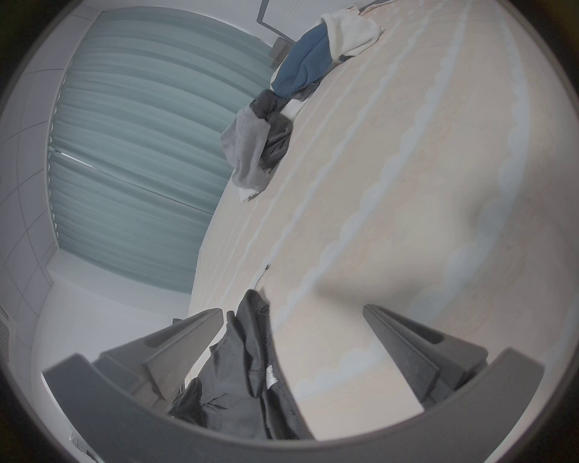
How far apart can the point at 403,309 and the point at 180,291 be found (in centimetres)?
290.2

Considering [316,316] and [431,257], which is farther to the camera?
[316,316]

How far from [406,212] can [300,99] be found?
0.396 m

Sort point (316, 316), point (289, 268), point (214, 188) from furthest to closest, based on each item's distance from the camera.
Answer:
1. point (214, 188)
2. point (289, 268)
3. point (316, 316)

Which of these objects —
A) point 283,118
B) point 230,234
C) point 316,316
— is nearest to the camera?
point 316,316

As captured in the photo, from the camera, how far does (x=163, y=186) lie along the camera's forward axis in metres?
1.247

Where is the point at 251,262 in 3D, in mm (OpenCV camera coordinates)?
(-63, 51, 256)

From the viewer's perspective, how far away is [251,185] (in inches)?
11.69

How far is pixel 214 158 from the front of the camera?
126.8 cm

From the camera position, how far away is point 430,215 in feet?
0.233

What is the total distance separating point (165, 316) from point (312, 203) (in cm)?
270.8

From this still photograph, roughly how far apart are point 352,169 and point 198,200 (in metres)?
1.664

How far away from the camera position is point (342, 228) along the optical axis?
0.125 m

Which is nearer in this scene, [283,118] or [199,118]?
[283,118]

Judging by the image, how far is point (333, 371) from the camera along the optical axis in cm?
8.5

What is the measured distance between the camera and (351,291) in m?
0.101

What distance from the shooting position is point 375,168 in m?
0.113

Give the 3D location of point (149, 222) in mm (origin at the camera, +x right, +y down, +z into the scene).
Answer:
(-1568, -100, 1387)

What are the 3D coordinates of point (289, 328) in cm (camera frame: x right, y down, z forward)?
(0.1, 9.3, 13.7)

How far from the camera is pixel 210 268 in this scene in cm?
58.7

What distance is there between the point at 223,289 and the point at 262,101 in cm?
45.7

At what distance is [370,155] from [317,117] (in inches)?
6.64
